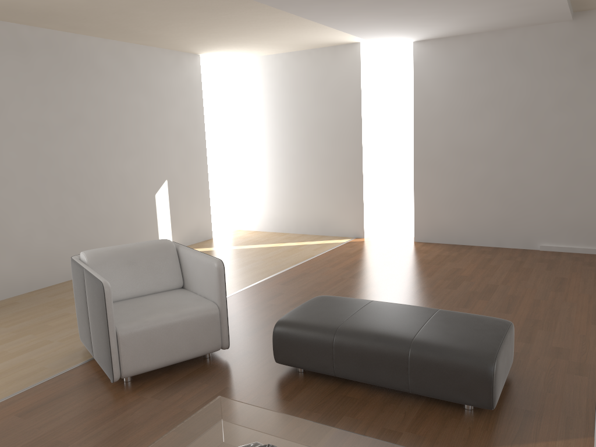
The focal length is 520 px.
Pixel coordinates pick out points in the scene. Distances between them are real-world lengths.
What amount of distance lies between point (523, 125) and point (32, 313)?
541cm

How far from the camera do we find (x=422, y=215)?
6.65m

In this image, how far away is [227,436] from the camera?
1976 millimetres

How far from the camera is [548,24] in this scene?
5593 mm

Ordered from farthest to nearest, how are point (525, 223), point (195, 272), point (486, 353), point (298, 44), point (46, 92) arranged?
point (298, 44) > point (525, 223) > point (46, 92) > point (195, 272) > point (486, 353)

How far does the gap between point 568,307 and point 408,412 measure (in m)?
2.16

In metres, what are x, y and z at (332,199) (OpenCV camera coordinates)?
(0.48, -0.34, 7.27)

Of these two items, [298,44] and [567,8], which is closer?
[567,8]

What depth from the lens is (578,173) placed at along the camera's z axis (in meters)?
5.68

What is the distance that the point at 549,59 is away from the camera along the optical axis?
18.5ft

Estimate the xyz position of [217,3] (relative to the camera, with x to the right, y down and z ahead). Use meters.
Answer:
(-0.70, -1.92, 4.49)

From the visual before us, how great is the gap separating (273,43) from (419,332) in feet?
15.8

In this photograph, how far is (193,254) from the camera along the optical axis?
3.58 m

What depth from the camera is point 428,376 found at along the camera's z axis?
8.63 ft

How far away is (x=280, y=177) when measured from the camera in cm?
764

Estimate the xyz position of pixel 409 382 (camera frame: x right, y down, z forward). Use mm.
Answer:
(581, 830, 2692)

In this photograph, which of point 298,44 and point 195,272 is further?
point 298,44

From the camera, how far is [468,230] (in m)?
6.38

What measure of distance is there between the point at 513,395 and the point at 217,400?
5.27ft

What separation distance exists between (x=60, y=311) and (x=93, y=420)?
2094 mm

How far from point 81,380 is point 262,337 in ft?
3.99

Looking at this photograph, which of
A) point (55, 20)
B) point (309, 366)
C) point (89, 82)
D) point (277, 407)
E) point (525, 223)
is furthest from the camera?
point (525, 223)
